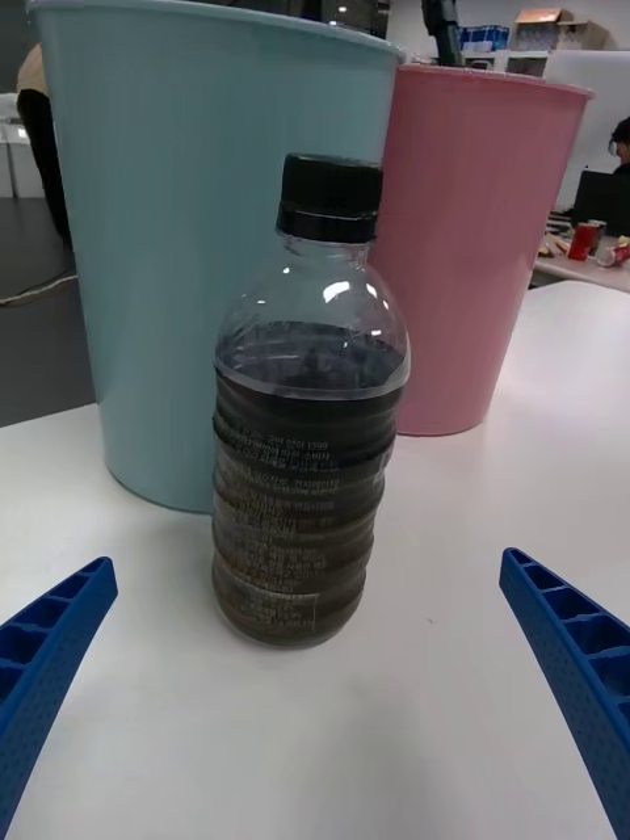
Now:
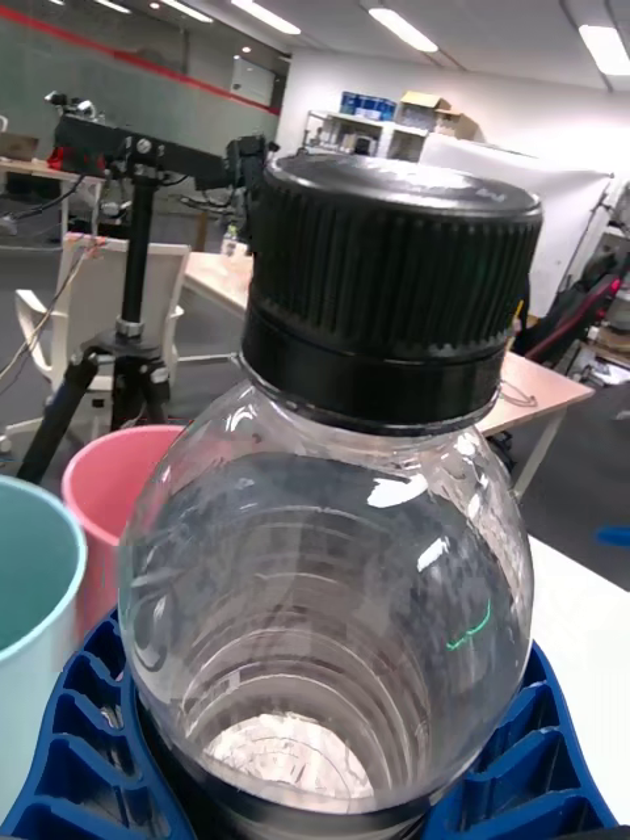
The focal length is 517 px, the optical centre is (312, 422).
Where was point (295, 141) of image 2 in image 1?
hidden
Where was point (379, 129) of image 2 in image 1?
[491, 60]
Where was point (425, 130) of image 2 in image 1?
[546, 50]
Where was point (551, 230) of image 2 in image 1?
out of view
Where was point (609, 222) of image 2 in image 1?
out of view
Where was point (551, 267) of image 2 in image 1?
out of view
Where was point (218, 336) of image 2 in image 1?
hidden
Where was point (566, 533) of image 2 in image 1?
out of view
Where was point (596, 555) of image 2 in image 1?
out of view
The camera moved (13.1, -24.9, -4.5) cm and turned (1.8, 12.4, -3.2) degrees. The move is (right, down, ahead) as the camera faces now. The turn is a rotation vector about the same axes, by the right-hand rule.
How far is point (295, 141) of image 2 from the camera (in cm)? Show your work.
Same point in image 1: hidden, so can't triangulate
Depth by eye ≈ 703.4 cm
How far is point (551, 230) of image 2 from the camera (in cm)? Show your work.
Same point in image 1: out of view, so can't triangulate
Depth by eye ≈ 534.0 cm
